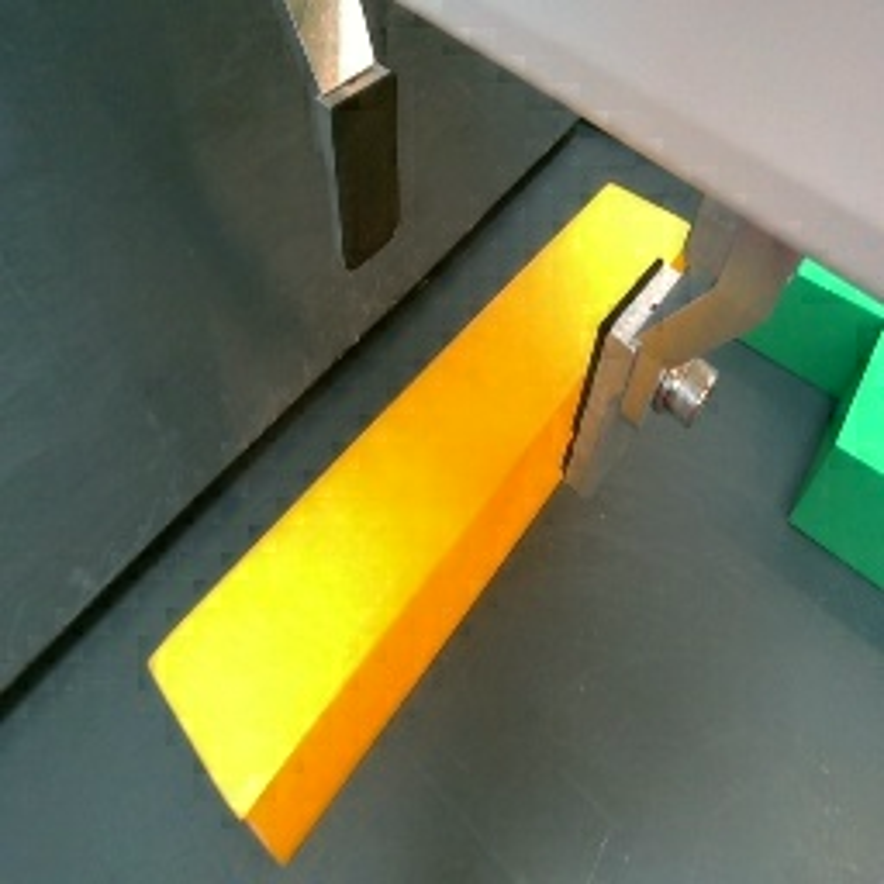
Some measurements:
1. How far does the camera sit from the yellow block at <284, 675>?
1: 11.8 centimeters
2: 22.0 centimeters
1: 11.8 centimeters
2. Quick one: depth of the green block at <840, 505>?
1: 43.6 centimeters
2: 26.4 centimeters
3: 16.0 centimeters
3: 16.0 centimeters
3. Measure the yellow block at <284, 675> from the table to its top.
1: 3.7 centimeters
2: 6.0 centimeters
1: 3.7 centimeters
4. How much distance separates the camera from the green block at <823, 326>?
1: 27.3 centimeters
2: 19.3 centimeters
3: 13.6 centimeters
2: 19.3 centimeters
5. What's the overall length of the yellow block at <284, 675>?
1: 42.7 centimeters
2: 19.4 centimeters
2: 19.4 centimeters
